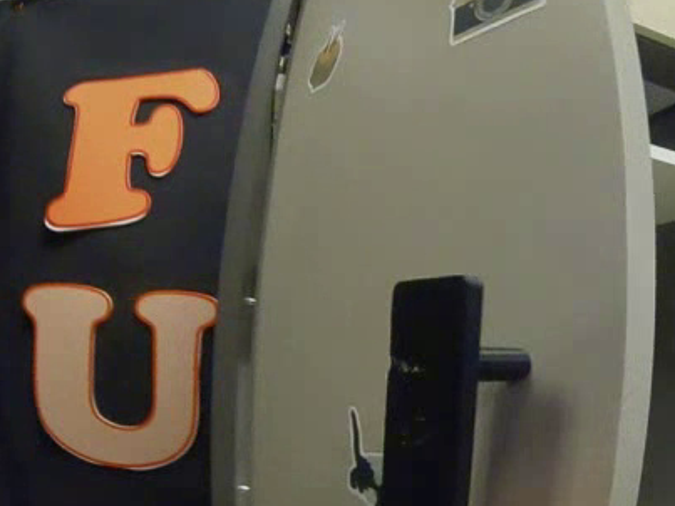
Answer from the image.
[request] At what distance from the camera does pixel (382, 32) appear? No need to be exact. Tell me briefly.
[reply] Somewhere near 24 centimetres.
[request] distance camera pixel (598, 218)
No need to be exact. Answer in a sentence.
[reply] That's 12 centimetres.
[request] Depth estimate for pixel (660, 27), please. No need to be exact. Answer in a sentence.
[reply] It's roughly 41 centimetres from the lens.
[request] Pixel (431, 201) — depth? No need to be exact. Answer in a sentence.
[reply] That's 18 centimetres.
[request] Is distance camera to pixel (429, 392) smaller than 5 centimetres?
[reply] No.
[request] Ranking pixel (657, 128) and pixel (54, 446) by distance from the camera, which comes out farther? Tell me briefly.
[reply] Farther: pixel (54, 446)
